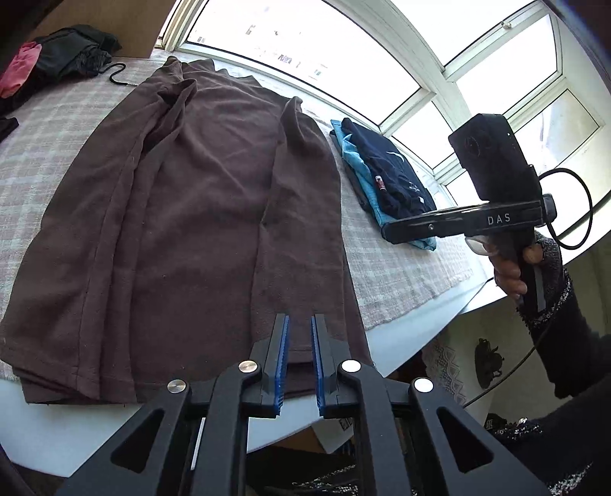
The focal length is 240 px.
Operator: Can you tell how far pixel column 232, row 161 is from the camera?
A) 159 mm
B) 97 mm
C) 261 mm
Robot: C
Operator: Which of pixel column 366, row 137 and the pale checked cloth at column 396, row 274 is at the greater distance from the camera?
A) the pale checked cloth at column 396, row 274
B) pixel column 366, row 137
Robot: B
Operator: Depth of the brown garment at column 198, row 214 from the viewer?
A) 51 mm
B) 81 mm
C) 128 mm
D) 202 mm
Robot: D
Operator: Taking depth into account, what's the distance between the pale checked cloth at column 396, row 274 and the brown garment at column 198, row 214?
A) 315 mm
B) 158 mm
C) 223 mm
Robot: A
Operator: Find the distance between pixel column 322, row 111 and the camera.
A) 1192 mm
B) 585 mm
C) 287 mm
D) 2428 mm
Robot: B
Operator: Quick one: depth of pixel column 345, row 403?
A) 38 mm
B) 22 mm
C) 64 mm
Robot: C
